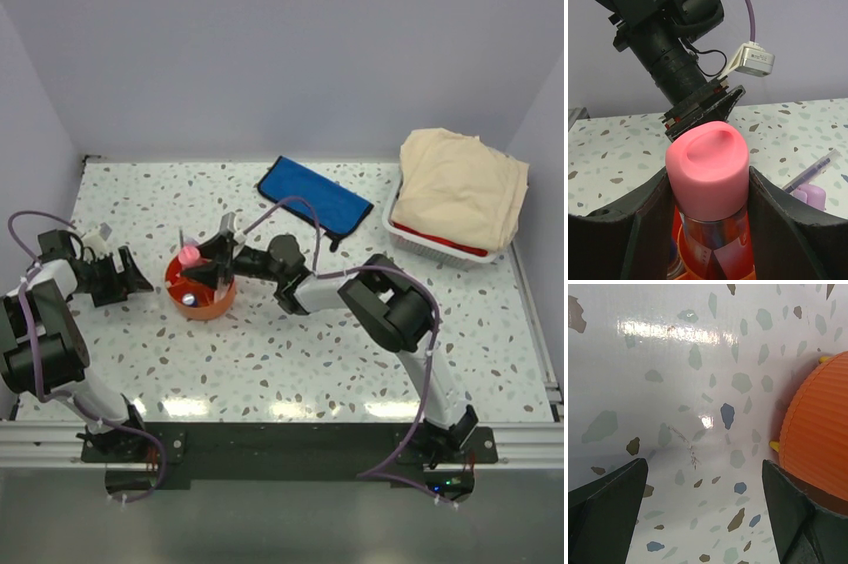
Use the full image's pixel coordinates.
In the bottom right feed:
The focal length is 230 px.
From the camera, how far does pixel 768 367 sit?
0.18 m

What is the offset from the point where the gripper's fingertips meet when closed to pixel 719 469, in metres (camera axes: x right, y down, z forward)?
(0.012, 0.013, 0.042)

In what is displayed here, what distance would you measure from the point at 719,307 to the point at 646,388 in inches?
2.85

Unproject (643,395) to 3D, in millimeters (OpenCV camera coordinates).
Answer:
(-40, -18, 144)

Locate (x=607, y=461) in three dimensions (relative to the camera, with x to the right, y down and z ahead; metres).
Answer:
(-0.063, 0.024, 0.145)

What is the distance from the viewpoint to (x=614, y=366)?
13.2 cm

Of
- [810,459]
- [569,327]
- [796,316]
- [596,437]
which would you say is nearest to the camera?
[569,327]

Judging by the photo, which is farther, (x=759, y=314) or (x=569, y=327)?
(x=759, y=314)

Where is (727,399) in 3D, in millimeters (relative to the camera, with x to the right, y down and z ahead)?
(15, -19, 175)

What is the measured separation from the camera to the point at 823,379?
0.16 meters

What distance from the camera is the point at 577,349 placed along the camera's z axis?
0.398 ft

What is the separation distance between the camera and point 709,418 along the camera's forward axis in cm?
17.2

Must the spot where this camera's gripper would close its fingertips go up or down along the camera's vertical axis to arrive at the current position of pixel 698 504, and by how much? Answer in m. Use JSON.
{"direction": "down", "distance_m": 0.041}

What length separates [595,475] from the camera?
14.4 cm

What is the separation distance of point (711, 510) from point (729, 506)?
0.060 ft

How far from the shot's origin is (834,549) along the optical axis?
6.0 centimetres

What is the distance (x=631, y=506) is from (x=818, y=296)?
0.702 ft

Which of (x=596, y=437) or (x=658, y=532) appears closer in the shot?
(x=596, y=437)

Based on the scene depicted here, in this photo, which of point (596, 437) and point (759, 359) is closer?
point (596, 437)

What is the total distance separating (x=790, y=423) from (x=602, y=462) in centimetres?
13.6

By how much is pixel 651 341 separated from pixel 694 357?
1.19 inches

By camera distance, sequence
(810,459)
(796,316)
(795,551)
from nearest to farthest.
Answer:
(795,551) → (810,459) → (796,316)

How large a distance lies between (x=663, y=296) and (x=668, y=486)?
127 millimetres

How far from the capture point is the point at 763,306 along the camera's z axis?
16.6 centimetres

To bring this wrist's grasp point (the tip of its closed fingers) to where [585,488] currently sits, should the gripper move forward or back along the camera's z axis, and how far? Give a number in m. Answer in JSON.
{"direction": "back", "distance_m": 0.055}

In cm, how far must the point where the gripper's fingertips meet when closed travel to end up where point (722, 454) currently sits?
4.2

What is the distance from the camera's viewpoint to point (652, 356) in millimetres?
140
